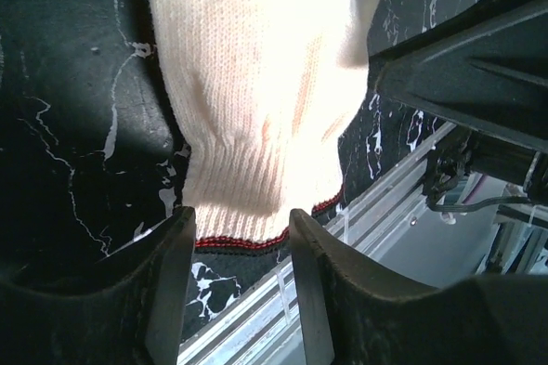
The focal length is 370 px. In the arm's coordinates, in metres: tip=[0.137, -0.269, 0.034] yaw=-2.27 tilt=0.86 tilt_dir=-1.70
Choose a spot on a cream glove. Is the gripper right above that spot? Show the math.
Cream glove: at (262, 25)
Where the gripper would land: (227, 207)
Offset right in the picture ≈ 0.008 m
Offset up in the picture ≈ 0.072 m
Picture right, in the arm's axes = (cos(yaw), sin(yaw)) = (cos(-2.27), sin(-2.27)) = (-0.644, -0.765)
Picture up, in the arm's axes = (-sin(yaw), cos(yaw)) = (0.765, -0.644)
Move = offset right × picture right + offset up × picture up = 0.008 × (-0.644, -0.765) + 0.072 × (0.765, -0.644) = (0.050, -0.052) m
New position = tip + move = (0.137, -0.269) + (0.050, -0.052) = (0.187, -0.321) m
Length of the move = √(0.050² + (-0.052)²) = 0.072 m
Lined up (within 0.02 m)? 0.072 ≥ 0.02, so no
